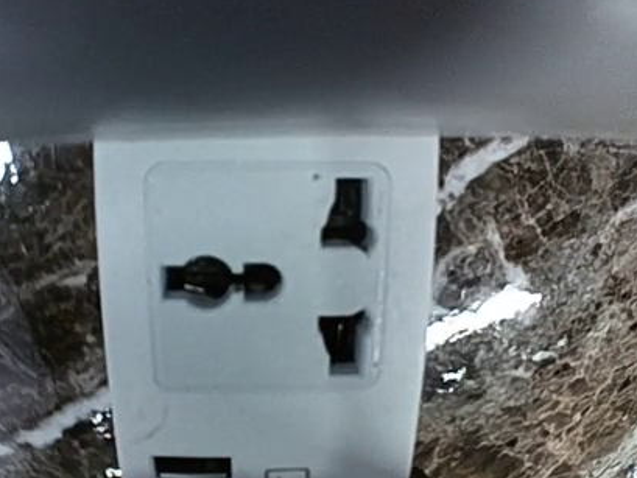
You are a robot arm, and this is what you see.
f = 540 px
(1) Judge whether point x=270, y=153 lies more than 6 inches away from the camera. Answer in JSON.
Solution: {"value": false}
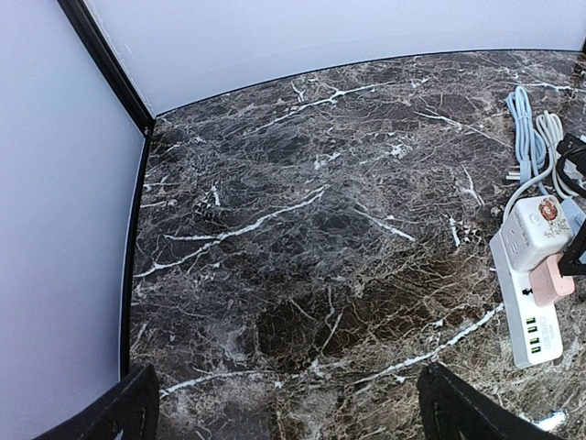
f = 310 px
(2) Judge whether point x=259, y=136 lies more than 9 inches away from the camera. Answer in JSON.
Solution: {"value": true}
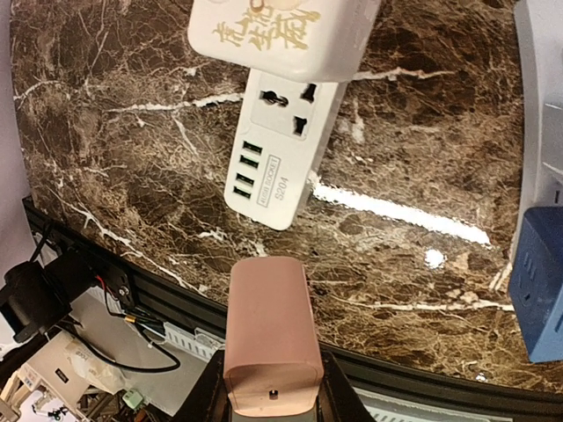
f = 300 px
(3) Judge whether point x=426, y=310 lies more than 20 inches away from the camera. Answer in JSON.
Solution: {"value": false}
